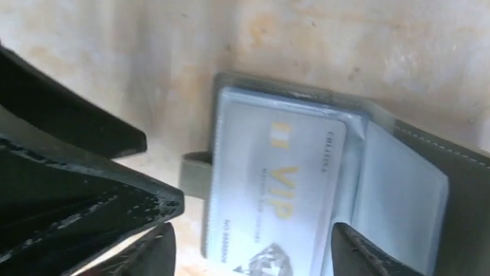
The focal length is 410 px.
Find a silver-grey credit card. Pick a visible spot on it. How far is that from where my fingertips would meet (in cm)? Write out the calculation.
Where the fingertips would meet: pixel (253, 230), depth ≈ 14.9 cm
Silver-grey credit card: pixel (279, 146), depth ≈ 18.0 cm
Forward = object depth - fingertip depth = 18.0 - 14.9 = 3.1 cm
Right of the fingertips ≈ 1.1 cm
Down from the fingertips ≈ -3.2 cm
Distance = √(forward² + right² + down²) = √(3.1² + 1.1² + (-3.2)²) = 4.6 cm
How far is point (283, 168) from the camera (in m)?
0.182
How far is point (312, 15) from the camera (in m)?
0.173
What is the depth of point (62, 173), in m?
0.141
